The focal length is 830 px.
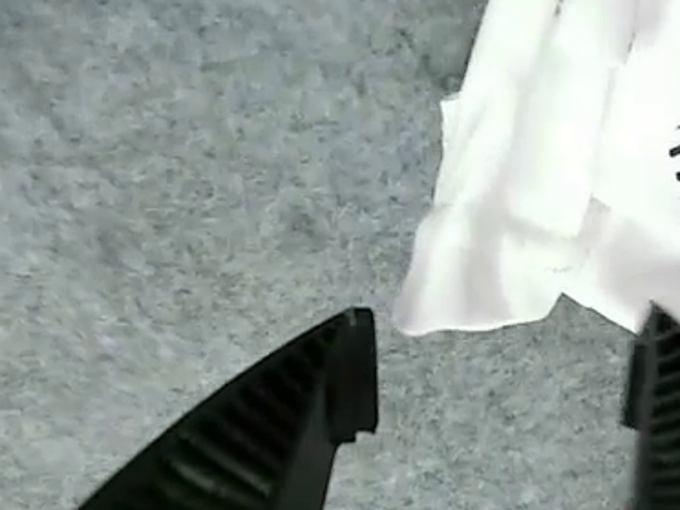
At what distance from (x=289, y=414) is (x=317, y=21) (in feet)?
0.306

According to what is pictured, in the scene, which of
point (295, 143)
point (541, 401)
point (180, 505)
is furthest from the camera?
point (541, 401)

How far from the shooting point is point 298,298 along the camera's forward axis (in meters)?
0.208

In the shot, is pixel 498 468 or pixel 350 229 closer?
pixel 350 229

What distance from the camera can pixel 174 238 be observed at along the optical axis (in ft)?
0.653

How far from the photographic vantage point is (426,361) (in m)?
0.219

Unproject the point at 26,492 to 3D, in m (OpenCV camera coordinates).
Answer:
(-0.087, 0.066, 0.245)

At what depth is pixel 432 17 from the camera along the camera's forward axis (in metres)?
0.170

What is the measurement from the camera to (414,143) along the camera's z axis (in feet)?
0.607

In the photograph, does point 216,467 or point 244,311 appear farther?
point 244,311

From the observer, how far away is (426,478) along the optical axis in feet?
0.793

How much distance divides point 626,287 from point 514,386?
0.047 m

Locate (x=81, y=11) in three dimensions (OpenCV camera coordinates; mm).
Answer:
(-52, -49, 170)

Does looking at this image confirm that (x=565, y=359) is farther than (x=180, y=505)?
Yes

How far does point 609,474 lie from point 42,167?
0.570 ft

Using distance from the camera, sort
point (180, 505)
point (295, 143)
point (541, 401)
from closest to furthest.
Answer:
point (180, 505), point (295, 143), point (541, 401)

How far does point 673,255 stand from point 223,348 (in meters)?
0.113

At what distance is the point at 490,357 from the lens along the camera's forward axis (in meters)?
0.218

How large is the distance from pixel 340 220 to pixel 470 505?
10.4cm

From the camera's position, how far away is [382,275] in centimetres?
20.5

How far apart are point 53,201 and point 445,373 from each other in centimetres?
10.6

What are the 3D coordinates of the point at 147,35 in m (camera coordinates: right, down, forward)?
(-0.039, -0.045, 0.172)

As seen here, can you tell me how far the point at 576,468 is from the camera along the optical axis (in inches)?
9.43
